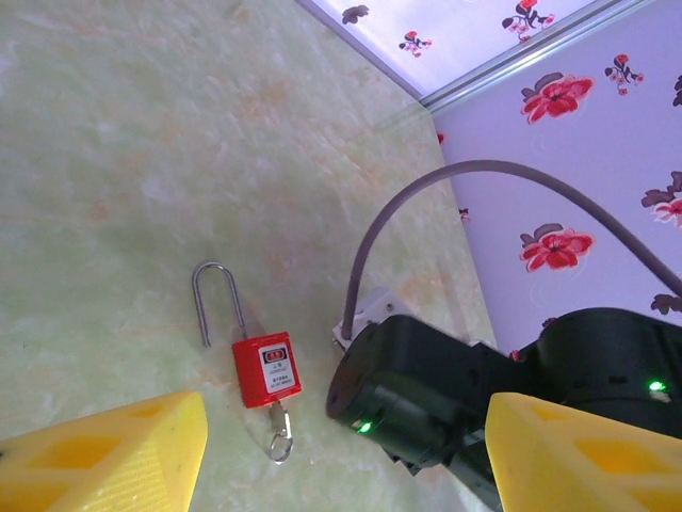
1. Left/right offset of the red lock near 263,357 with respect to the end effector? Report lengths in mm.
left by 57
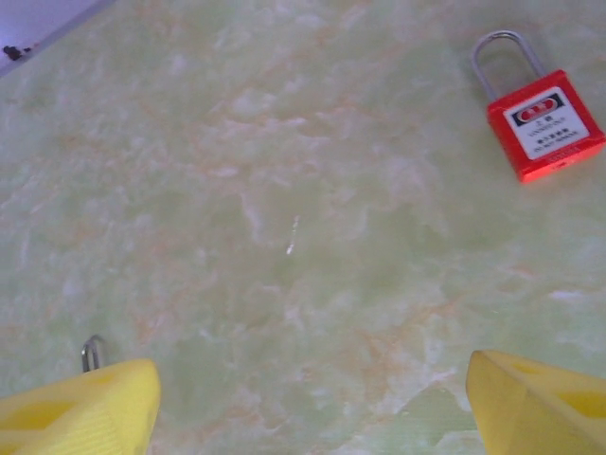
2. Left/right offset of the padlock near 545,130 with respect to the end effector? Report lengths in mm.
right by 120
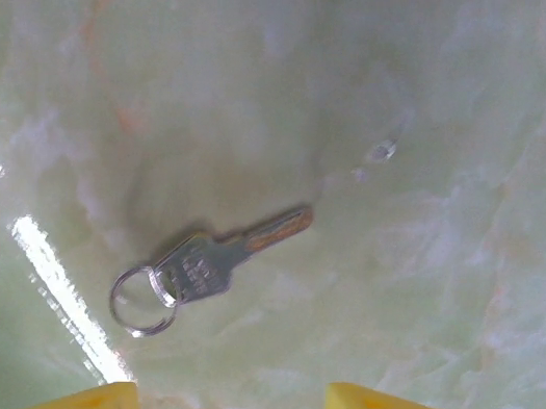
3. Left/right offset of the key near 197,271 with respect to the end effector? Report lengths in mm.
left by 11
